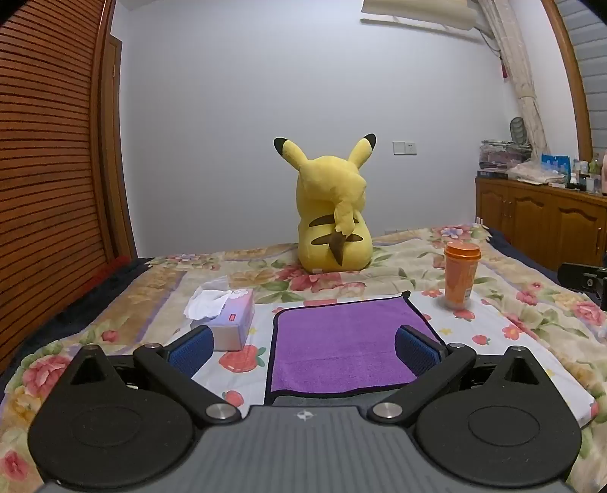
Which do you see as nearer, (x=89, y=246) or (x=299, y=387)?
(x=299, y=387)

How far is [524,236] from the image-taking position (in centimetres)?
135.5

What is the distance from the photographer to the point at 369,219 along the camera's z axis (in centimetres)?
188.3

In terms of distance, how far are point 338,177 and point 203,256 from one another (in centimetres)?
63.1

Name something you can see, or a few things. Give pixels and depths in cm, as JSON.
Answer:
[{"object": "yellow plush toy", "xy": [332, 212], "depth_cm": 83.4}, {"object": "orange lidded cup", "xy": [461, 275], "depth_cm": 51.8}, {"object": "flowered bedspread", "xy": [531, 326], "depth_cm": 44.9}, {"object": "purple towel", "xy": [342, 345], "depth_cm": 46.6}, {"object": "tissue box", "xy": [228, 317], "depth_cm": 47.8}]

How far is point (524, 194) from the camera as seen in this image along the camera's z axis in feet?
4.23

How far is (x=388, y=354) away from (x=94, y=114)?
1134 mm

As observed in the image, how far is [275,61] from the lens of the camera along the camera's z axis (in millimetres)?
1517

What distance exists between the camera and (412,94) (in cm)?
161.2

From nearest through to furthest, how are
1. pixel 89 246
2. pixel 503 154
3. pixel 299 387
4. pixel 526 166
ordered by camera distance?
pixel 299 387, pixel 89 246, pixel 526 166, pixel 503 154

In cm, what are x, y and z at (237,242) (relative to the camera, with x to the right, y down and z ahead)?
(-46.9, -14.1, 187.9)

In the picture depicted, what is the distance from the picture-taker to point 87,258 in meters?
0.71

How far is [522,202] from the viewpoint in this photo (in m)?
1.32

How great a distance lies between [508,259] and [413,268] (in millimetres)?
385

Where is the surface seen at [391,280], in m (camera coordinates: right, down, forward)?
(0.241, 0.049, 0.777)

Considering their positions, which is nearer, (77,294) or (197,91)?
(77,294)

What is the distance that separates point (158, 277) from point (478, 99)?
2.35m

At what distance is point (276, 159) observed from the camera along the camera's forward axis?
5.664 ft
